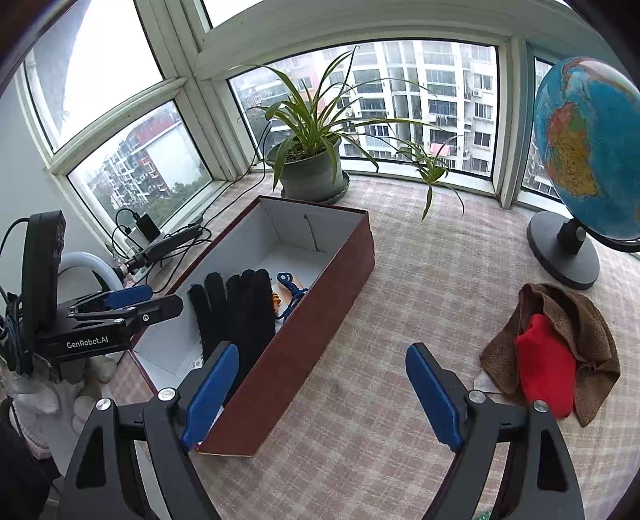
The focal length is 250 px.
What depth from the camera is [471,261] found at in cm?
31.6

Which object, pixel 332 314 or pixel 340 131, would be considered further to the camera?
pixel 340 131

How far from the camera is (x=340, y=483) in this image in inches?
7.38

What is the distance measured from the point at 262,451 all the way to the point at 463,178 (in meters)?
0.57

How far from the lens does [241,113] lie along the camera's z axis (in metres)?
0.55

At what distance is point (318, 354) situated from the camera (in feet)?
0.92

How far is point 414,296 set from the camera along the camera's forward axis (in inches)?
12.11

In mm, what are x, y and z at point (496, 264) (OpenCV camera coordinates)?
(261, -20, 301)

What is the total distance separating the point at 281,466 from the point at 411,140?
1.896ft

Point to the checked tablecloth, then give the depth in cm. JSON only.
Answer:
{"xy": [400, 320], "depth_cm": 29.2}

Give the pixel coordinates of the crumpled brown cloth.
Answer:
(576, 316)

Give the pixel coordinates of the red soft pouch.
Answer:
[548,372]

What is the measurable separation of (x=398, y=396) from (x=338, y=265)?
6.16 inches

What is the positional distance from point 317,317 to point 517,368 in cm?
24.0

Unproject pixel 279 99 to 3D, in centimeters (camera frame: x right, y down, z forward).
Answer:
(-10.0, -42.7, 47.0)

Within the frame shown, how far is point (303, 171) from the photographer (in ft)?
1.32

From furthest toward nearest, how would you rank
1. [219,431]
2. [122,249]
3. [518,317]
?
1. [122,249]
2. [518,317]
3. [219,431]

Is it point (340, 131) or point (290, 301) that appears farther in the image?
point (340, 131)

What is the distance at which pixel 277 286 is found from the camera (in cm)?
30.6

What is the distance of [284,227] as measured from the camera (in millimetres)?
392
